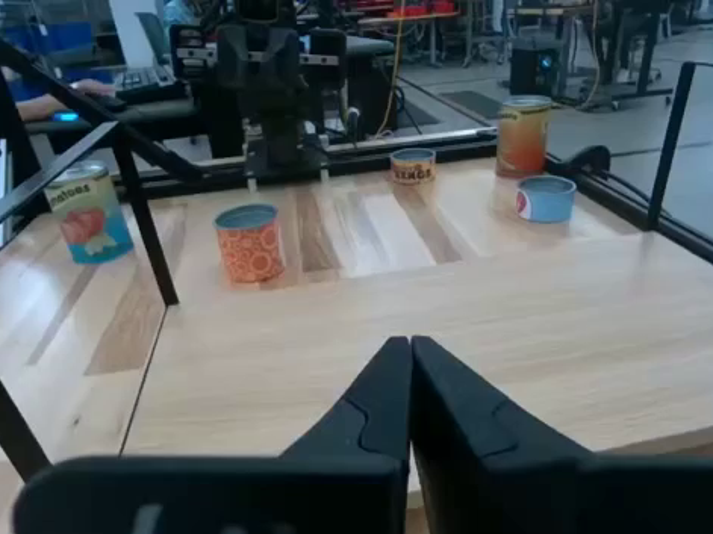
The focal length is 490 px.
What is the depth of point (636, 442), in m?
0.232
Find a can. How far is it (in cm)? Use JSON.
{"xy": [79, 194], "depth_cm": 51.1}
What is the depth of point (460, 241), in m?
0.528
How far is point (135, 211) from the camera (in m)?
0.331
